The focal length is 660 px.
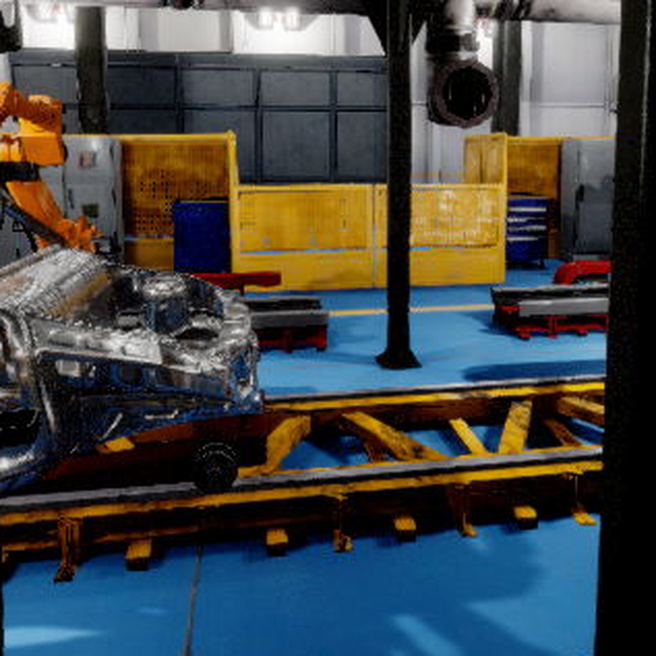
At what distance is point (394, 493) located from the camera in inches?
148

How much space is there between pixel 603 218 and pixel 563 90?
1893 cm

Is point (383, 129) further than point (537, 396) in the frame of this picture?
Yes

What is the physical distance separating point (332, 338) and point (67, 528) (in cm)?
404

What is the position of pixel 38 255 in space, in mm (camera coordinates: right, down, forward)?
(-1684, -452, 3982)

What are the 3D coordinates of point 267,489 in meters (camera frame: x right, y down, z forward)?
(-0.30, 0.80, 3.62)

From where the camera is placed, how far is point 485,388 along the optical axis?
491 cm

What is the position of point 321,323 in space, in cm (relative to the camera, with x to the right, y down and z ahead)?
(-4, -8, 665)

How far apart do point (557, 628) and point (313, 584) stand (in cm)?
107

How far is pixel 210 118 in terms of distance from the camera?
16.9 m

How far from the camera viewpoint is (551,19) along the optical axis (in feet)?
19.4

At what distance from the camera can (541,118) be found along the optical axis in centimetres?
2734

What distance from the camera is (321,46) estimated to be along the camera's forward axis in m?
25.6

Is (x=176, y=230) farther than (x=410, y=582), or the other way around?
(x=176, y=230)

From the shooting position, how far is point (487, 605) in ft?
10.00

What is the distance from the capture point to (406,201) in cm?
578

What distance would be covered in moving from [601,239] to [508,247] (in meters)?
1.78

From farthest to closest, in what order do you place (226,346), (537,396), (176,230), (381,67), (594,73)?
(594,73), (381,67), (176,230), (537,396), (226,346)

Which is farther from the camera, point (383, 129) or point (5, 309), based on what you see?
point (383, 129)

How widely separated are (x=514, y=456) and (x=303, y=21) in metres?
25.3

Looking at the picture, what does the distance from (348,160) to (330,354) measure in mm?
12043

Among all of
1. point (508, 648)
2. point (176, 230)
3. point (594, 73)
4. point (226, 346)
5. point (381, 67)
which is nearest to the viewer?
point (508, 648)

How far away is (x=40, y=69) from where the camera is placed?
16.2m
